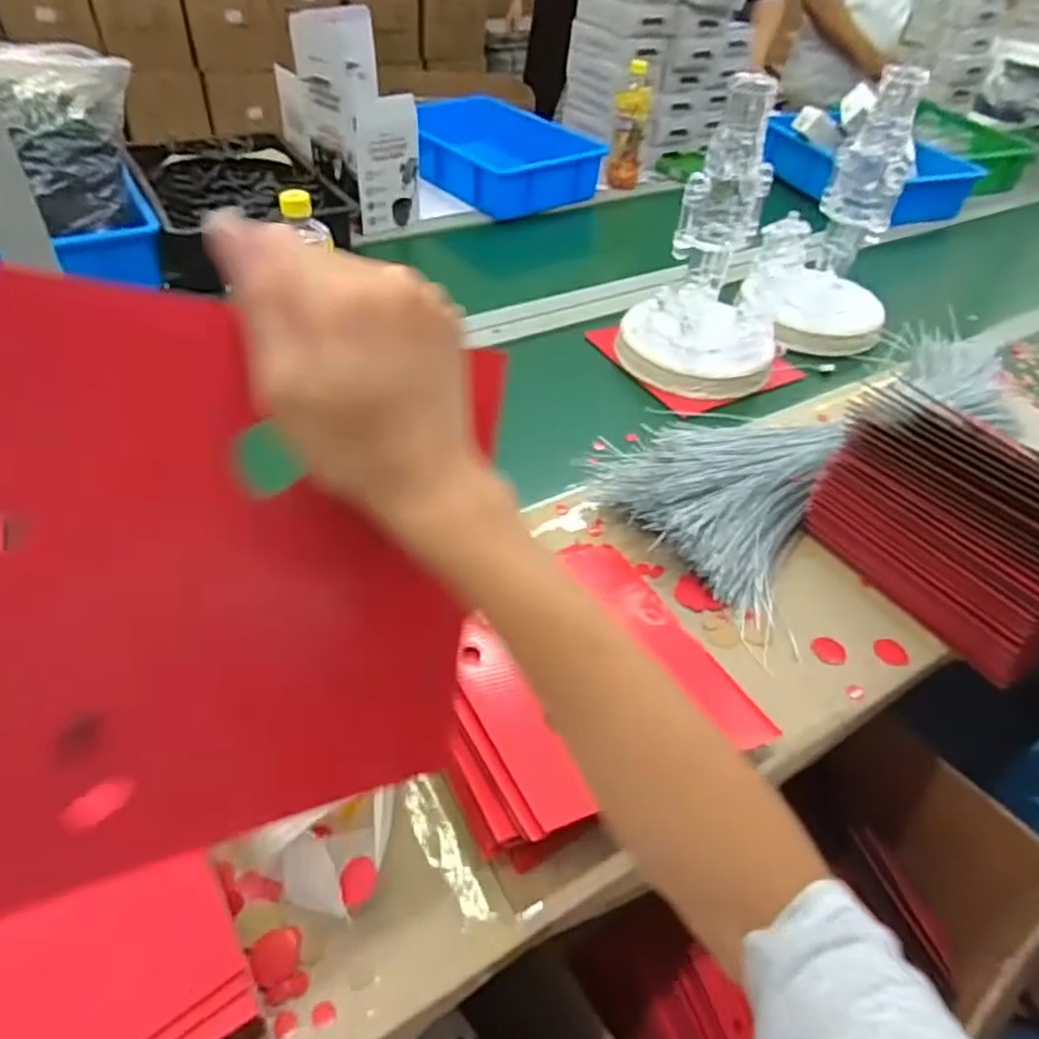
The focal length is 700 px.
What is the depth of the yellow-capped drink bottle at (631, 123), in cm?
137.4
